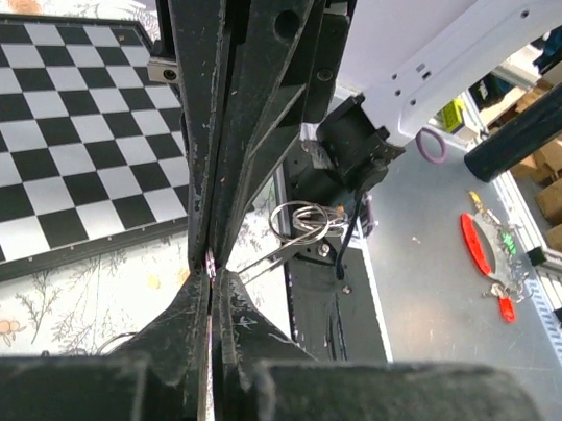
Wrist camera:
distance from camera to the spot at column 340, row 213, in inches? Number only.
23.0
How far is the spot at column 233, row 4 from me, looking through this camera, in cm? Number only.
13.2
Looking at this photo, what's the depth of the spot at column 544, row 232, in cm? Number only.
295.3
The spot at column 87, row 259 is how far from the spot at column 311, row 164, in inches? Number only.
11.7
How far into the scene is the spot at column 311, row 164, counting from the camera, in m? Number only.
0.572
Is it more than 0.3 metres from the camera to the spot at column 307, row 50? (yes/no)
no
